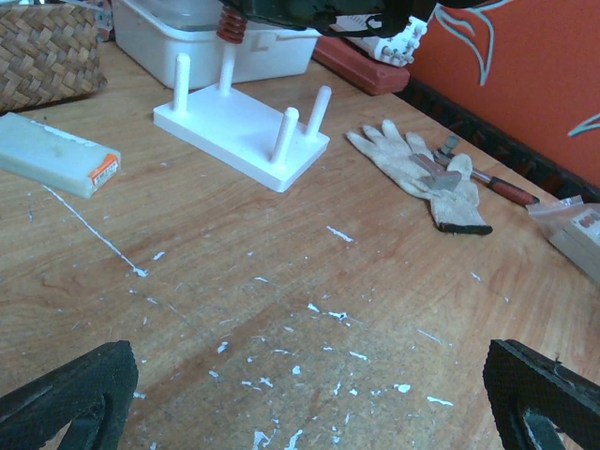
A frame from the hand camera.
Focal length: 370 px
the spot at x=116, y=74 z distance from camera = 42.6 cm
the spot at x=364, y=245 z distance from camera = 34.0 cm
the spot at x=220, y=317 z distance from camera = 24.5 cm
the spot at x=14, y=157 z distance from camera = 27.0 cm
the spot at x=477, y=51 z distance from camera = 62.8 cm
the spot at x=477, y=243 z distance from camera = 39.7 cm
